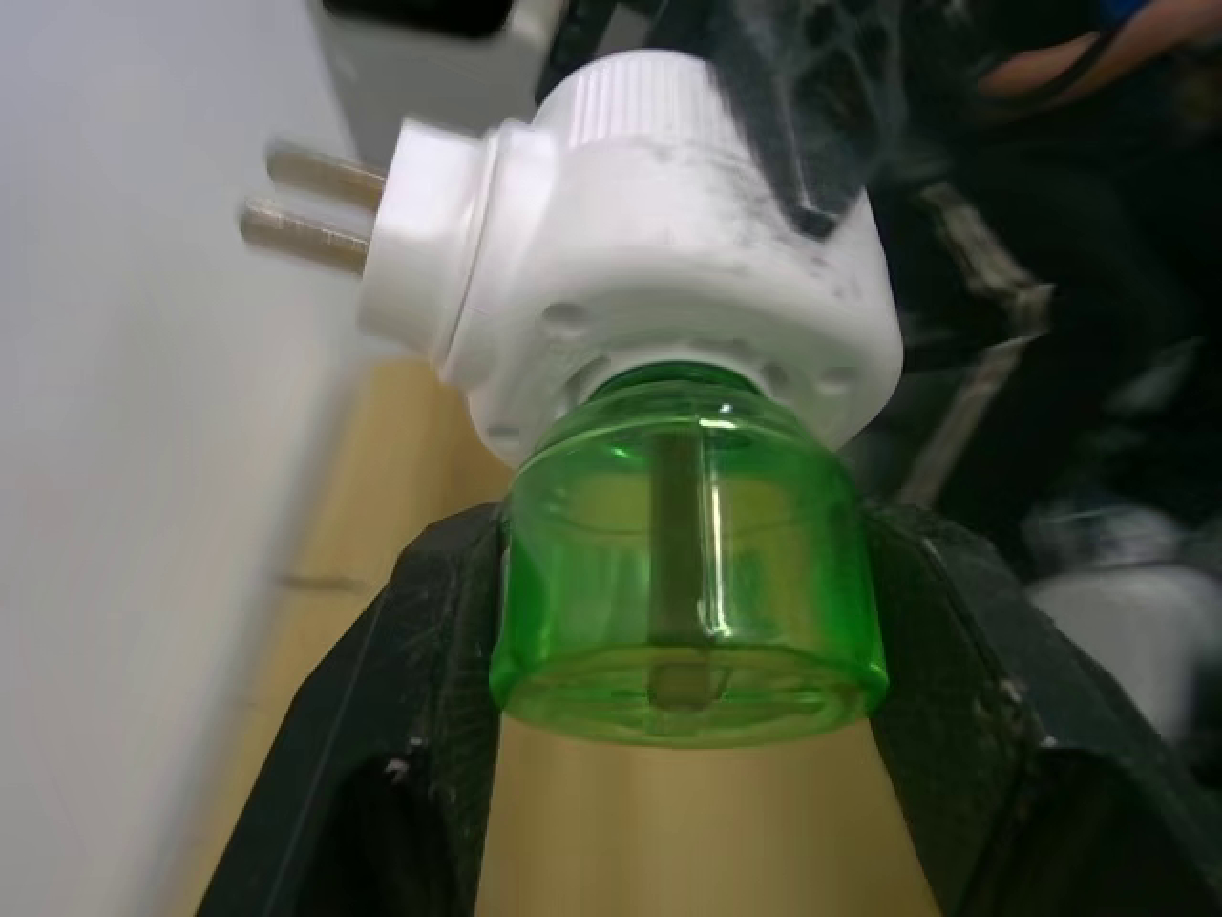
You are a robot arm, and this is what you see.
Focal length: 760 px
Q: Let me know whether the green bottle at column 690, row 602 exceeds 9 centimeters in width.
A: no
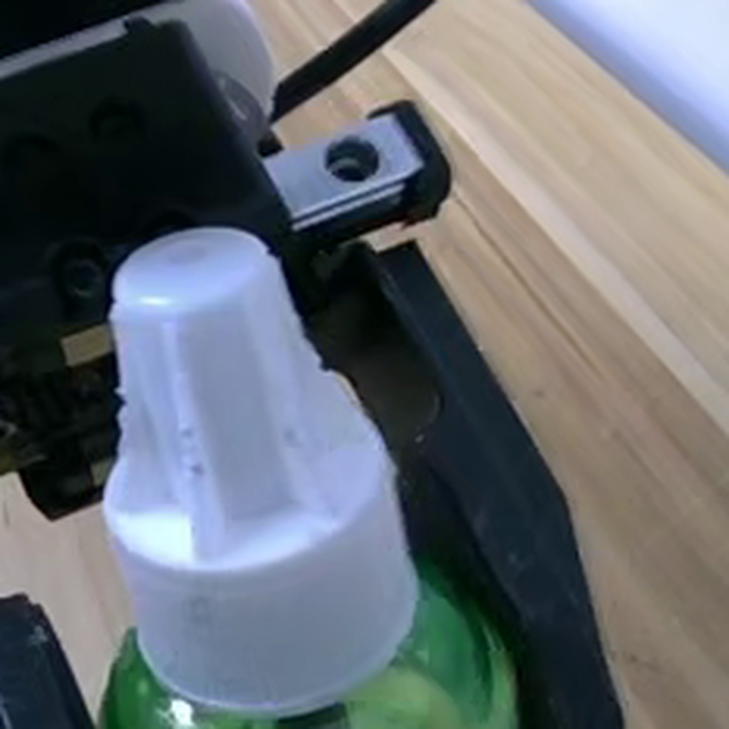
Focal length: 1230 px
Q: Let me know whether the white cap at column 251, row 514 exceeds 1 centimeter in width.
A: yes
